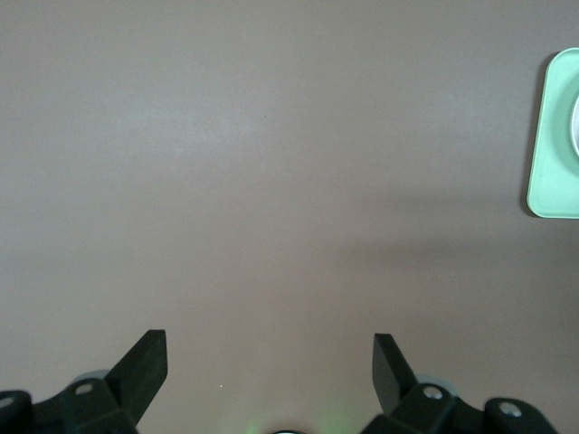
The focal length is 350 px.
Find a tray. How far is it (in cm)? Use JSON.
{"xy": [554, 183], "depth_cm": 57.9}
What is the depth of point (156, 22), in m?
0.563
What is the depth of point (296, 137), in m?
0.588
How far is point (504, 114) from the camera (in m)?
0.567
